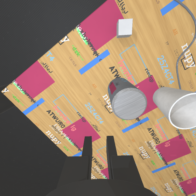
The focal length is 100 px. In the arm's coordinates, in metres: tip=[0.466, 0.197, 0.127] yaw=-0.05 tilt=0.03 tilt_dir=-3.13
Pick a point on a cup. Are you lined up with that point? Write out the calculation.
Cup: at (180, 109)
Where the gripper would land: (100, 92)
Offset right in the image ≈ 0.212 m
Offset up in the image ≈ -0.037 m
Image right, in the arm's axes = (cos(yaw), sin(yaw)) = (cos(-0.05), sin(-0.05)) = (0.999, -0.050)
Image up, in the arm's axes = (-sin(yaw), cos(yaw)) = (0.050, 0.999)
Move = offset right × image right + offset up × image up = 0.212 × (0.999, -0.050) + (-0.037) × (0.050, 0.999) = (0.210, -0.048) m
Goal = tip + move = (0.466, 0.197) + (0.210, -0.048) = (0.676, 0.149) m
Distance to move = √(0.210² + (-0.048)²) = 0.215 m
Lined up (within 0.02 m)? 0.215 ≥ 0.02, so no
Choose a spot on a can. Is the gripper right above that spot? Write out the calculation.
Can: at (126, 99)
Where the gripper would land: (100, 92)
Offset right in the image ≈ 0.048 m
Offset up in the image ≈ 0.022 m, ignoring height (the point only appears below the landing spot because of the viewpoint)
Image right, in the arm's axes = (cos(yaw), sin(yaw)) = (cos(-0.05), sin(-0.05)) = (0.999, -0.050)
Image up, in the arm's axes = (-sin(yaw), cos(yaw)) = (0.050, 0.999)
Move = offset right × image right + offset up × image up = 0.048 × (0.999, -0.050) + 0.022 × (0.050, 0.999) = (0.049, 0.020) m
Goal = tip + move = (0.466, 0.197) + (0.049, 0.020) = (0.515, 0.217) m
Distance to move = √(0.049² + 0.020²) = 0.053 m
Lined up (within 0.02 m)? 0.053 ≥ 0.02, so no
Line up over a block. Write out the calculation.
Block: at (124, 28)
Where the gripper would land: (100, 92)
Offset right in the image ≈ 0.055 m
Offset up in the image ≈ 0.155 m
Image right, in the arm's axes = (cos(yaw), sin(yaw)) = (cos(-0.05), sin(-0.05)) = (0.999, -0.050)
Image up, in the arm's axes = (-sin(yaw), cos(yaw)) = (0.050, 0.999)
Move = offset right × image right + offset up × image up = 0.055 × (0.999, -0.050) + 0.155 × (0.050, 0.999) = (0.063, 0.152) m
Goal = tip + move = (0.466, 0.197) + (0.063, 0.152) = (0.529, 0.349) m
Distance to move = √(0.063² + 0.152²) = 0.165 m
Lined up before the move (within 0.02 m)? 0.165 ≥ 0.02, so no
